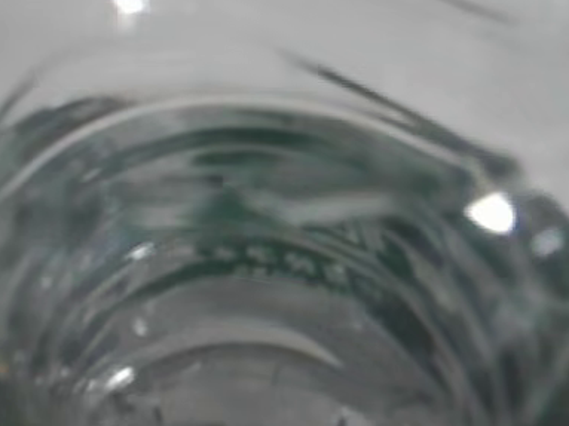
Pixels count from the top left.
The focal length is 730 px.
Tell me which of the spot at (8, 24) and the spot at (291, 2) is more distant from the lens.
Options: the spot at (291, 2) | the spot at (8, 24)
the spot at (291, 2)
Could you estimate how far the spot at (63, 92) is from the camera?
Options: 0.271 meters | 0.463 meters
0.271 meters
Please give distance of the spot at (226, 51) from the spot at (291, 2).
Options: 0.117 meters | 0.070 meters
0.070 meters
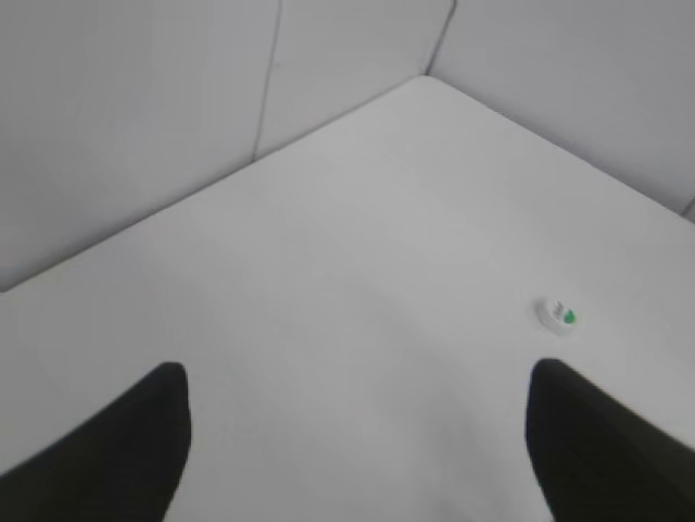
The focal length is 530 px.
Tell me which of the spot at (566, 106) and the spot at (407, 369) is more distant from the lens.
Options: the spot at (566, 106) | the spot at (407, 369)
the spot at (566, 106)
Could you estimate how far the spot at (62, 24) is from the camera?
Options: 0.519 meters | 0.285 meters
0.285 meters
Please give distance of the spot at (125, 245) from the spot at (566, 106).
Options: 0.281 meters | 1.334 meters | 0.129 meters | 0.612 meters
0.612 meters
